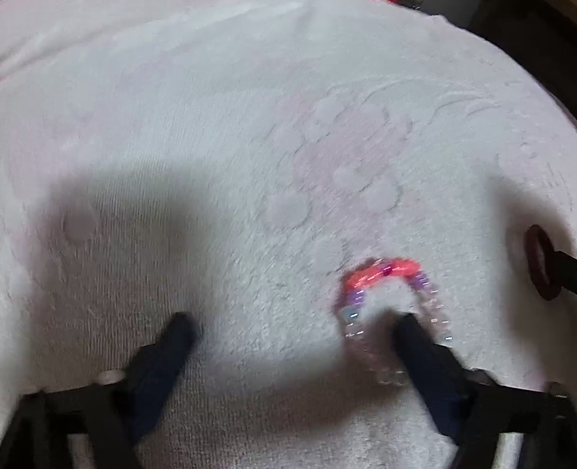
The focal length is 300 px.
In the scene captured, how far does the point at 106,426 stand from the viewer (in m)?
0.049

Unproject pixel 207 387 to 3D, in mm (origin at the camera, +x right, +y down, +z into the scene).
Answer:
(-29, 55, 95)

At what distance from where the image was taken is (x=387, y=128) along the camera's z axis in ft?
0.559

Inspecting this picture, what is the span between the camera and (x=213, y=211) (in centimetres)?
12.8

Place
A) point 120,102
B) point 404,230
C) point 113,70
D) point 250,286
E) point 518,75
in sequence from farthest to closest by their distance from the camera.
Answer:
point 518,75, point 113,70, point 120,102, point 404,230, point 250,286

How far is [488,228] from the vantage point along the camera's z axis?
0.476 ft

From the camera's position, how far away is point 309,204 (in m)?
0.136

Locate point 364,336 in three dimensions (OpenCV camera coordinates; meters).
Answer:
(0.030, 0.040, 0.110)

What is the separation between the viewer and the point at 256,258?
0.121 meters

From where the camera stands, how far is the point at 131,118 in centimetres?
15.1

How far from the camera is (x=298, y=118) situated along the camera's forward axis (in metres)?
0.163

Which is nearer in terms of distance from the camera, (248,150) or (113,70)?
(248,150)

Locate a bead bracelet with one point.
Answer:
(390, 316)

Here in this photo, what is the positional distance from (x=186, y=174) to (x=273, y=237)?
0.053m

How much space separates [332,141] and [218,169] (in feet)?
0.209

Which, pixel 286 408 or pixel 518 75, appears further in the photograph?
pixel 518 75

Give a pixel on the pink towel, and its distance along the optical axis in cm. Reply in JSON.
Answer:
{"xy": [204, 106], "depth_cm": 16.1}

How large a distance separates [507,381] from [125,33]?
415mm

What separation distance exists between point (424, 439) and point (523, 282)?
10.6 centimetres
